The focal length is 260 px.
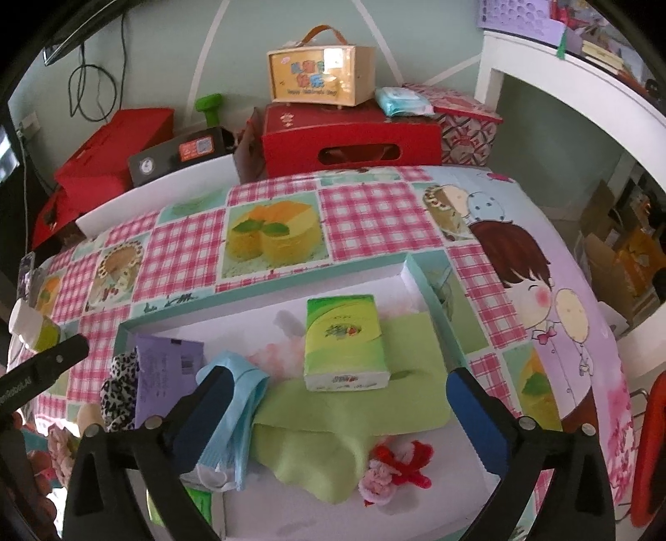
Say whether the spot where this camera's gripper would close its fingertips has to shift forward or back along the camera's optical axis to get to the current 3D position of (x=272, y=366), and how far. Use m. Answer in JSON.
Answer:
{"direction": "forward", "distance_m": 0.034}

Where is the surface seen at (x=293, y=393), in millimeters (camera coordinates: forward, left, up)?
(145, 27, -61)

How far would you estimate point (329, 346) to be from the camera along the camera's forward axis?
0.145 metres

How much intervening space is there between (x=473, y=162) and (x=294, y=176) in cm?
46.4

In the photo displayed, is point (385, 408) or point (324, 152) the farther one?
point (324, 152)

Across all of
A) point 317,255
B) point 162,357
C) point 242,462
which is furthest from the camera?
point 317,255

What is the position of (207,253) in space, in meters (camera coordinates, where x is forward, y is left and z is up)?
(0.268, 0.151, 0.046)

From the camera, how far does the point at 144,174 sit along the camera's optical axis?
1.018 ft

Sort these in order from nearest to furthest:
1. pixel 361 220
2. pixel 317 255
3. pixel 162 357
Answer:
pixel 162 357 < pixel 317 255 < pixel 361 220

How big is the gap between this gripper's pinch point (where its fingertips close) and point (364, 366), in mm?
15

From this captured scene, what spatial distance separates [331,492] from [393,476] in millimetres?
40

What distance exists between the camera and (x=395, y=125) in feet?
1.253

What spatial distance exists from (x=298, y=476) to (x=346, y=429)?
46 millimetres

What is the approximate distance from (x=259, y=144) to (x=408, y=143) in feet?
1.032

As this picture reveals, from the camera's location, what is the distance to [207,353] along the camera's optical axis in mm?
201

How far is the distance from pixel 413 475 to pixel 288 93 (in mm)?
636

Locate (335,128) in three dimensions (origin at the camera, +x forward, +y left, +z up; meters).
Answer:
(0.373, 0.004, 0.282)

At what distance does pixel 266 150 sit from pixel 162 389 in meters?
0.383

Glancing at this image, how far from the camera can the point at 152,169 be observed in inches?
12.29

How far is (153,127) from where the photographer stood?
1.181 ft

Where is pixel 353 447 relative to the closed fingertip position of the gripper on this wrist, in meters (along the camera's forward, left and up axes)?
(0.007, -0.009, -0.058)

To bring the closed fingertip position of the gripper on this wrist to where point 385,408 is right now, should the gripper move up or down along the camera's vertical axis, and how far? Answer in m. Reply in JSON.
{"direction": "down", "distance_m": 0.035}

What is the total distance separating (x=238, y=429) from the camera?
0.433 feet

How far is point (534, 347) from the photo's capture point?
190 millimetres

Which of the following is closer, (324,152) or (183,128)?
(324,152)

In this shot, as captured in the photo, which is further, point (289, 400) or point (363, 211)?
point (363, 211)

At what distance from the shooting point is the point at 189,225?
0.968 ft
